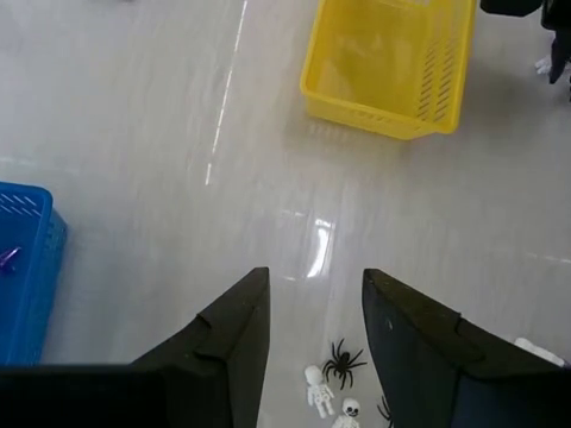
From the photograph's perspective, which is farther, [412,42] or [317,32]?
[412,42]

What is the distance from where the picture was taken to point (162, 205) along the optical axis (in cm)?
29.0

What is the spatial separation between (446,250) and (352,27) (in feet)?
0.668

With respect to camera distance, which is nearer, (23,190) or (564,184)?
(23,190)

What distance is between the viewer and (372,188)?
1.021 ft

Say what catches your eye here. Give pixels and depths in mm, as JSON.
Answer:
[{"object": "yellow basket", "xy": [387, 64], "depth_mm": 330}]

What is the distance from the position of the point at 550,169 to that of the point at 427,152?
0.112 m

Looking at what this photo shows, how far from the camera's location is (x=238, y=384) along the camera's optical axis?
0.065 metres

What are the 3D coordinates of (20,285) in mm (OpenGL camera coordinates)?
(-186, -51, -267)

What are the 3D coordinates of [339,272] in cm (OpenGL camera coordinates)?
(4.2, -4.5, -29.6)

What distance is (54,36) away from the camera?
0.303m

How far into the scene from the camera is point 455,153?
325 mm

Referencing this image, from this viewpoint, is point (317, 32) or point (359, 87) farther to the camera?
point (359, 87)

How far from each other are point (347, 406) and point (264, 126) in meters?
0.221

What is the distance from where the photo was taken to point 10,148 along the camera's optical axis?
0.933 feet

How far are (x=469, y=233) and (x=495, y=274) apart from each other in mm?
38

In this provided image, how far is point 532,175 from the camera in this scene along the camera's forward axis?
1.083 ft

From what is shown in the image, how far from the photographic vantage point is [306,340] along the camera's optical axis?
28.5cm
